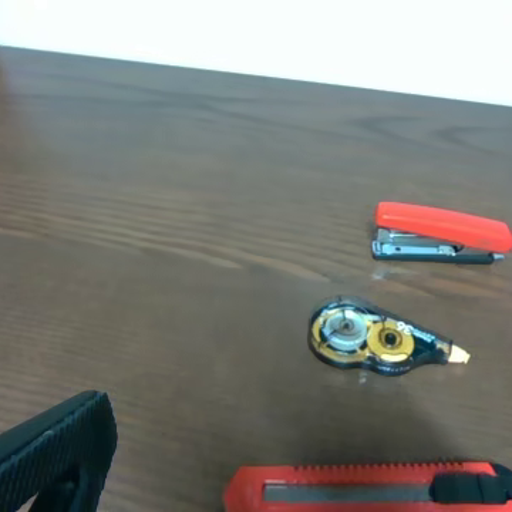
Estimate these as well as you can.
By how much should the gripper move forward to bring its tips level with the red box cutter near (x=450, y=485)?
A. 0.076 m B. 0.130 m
A
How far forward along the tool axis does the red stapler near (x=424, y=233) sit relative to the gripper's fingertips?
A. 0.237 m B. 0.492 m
A
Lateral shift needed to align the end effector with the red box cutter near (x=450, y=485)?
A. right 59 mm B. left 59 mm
A
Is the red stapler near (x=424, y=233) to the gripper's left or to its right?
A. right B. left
A
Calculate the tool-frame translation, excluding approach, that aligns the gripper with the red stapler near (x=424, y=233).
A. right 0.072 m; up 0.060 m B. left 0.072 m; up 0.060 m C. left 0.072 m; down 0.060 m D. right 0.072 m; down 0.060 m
D
